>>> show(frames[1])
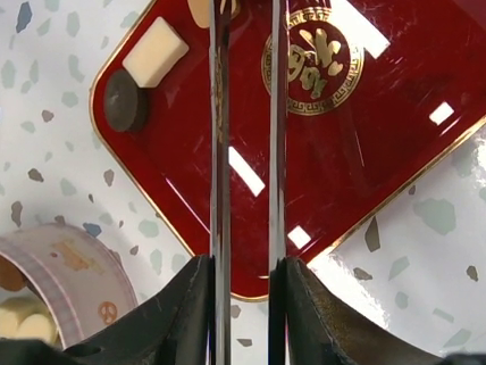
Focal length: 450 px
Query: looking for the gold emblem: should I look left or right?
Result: right
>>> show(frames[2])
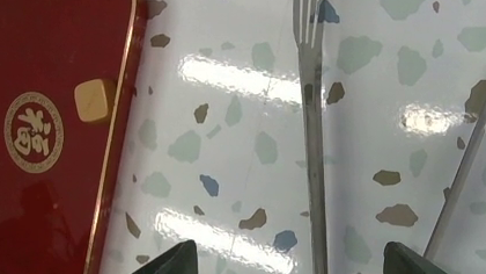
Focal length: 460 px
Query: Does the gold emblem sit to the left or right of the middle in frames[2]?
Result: left
